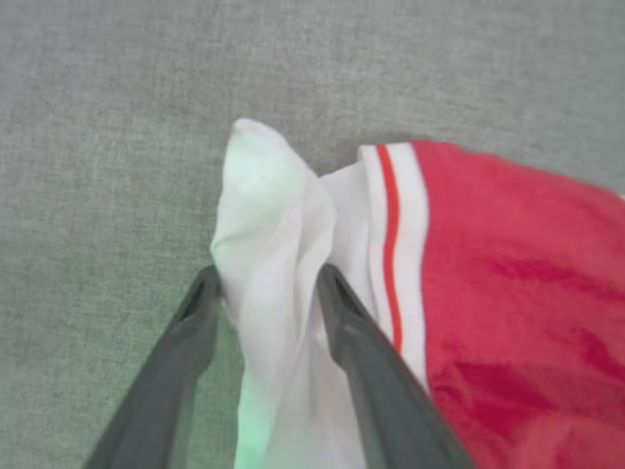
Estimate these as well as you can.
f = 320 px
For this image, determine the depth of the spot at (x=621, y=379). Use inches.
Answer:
It's roughly 4.7 in from the lens.
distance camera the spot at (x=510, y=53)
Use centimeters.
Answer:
12.4 cm, roughly.
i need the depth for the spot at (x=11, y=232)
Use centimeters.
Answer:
Roughly 10.0 cm.
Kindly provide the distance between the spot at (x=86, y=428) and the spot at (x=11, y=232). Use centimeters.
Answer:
Roughly 7.5 cm.
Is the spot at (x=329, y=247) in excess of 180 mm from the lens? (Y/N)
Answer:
N
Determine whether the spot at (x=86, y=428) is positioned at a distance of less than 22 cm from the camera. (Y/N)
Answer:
Y
